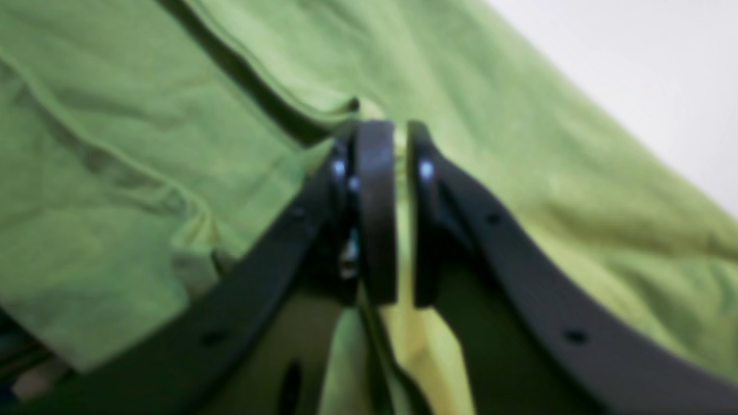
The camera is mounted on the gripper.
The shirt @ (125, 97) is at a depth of 168 millimetres.
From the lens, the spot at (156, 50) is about 170 millimetres away.
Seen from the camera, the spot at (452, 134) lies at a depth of 171 millimetres.
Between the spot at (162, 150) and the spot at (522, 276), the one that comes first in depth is the spot at (522, 276).
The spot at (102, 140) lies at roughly 167 millimetres from the camera.
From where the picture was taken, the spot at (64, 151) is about 166 millimetres away.
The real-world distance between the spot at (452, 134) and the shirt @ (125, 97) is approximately 125 millimetres.
